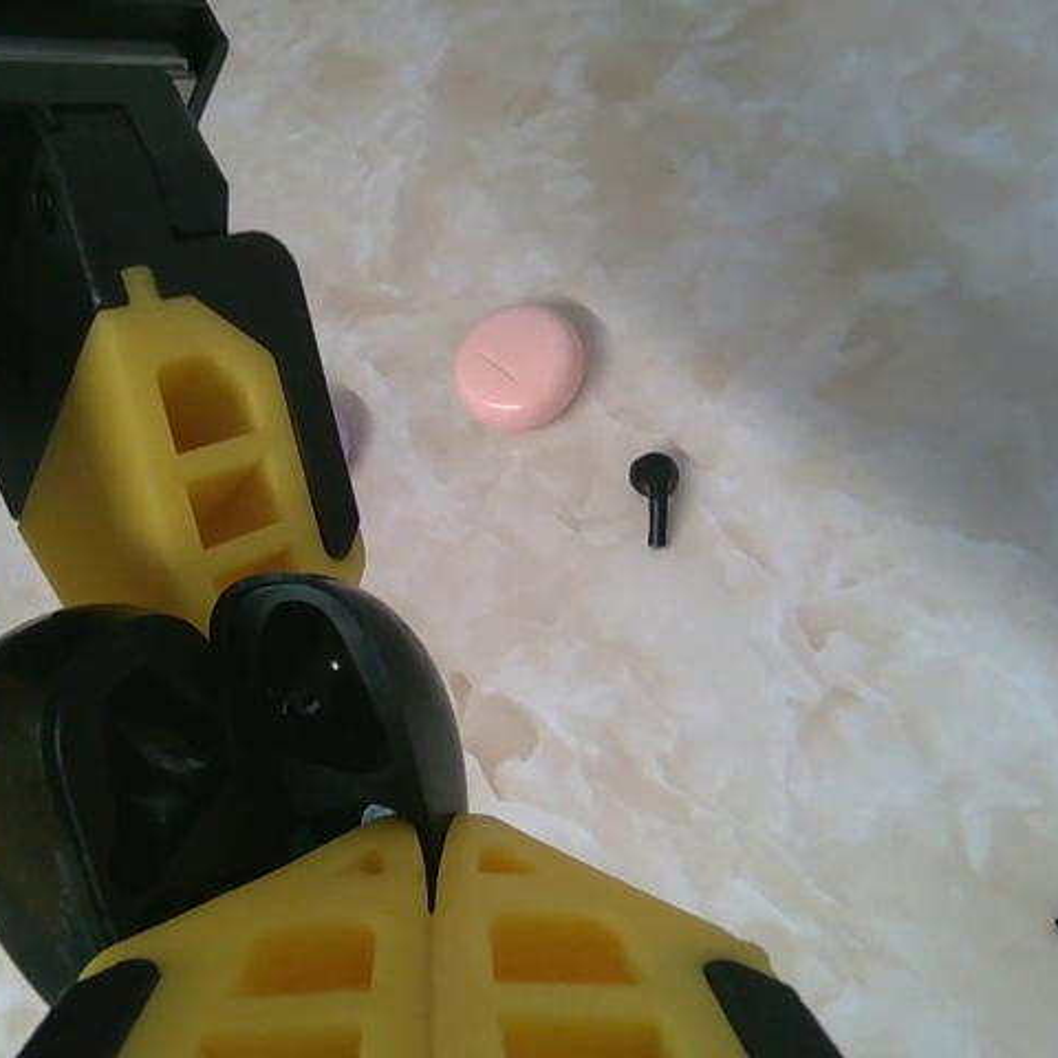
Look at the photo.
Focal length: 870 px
Question: Does the pink disc measure wider than 20mm across?
Options: Yes | No
Answer: Yes

Question: Of the pink disc and the charging case, which is a longer way from the camera?
Options: the charging case | the pink disc
Answer: the pink disc

Question: Kindly provide the distance between the table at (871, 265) and the charging case at (232, 752).
Options: 292mm | 178mm | 109mm | 479mm
Answer: 292mm

